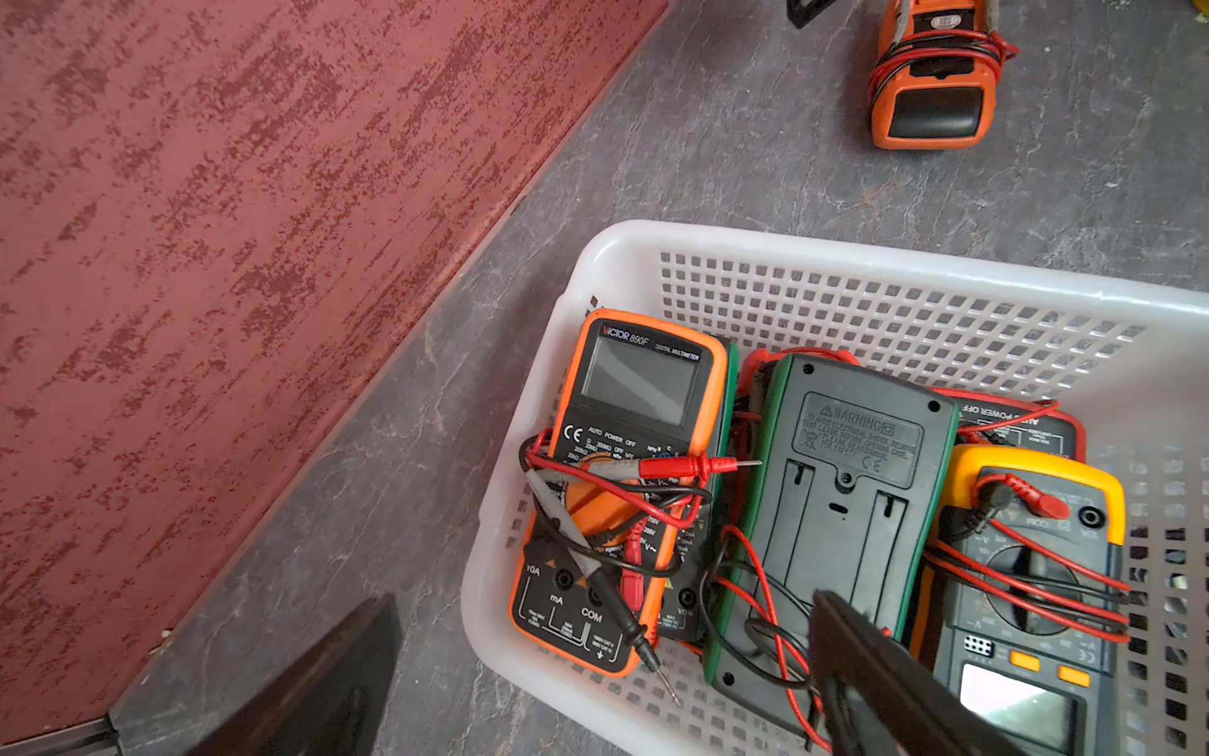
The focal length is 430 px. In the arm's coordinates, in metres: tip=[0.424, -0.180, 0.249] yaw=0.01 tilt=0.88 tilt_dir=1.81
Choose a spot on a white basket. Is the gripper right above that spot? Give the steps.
White basket: at (1097, 342)
Spot straight below the gripper: (668, 582)
Gap right in the image ≈ 0.228 m
Gap up in the image ≈ 0.108 m
Image right, in the arm's axes = (cos(yaw), sin(yaw)) = (cos(0.01), sin(0.01)) = (1.000, 0.010)
Image up, in the arm's axes = (-sin(yaw), cos(yaw)) = (-0.010, 1.000)
Move = gap right * image right + gap up * image up = 0.228 * (1.000, 0.010) + 0.108 * (-0.010, 1.000) = (0.227, 0.110) m
Target = tip + move = (0.424, -0.180) + (0.227, 0.110) = (0.651, -0.070) m
Length of the move = sqrt(0.227^2 + 0.110^2) = 0.252 m
Lined up (within 0.02 m)? 0.252 >= 0.02, so no
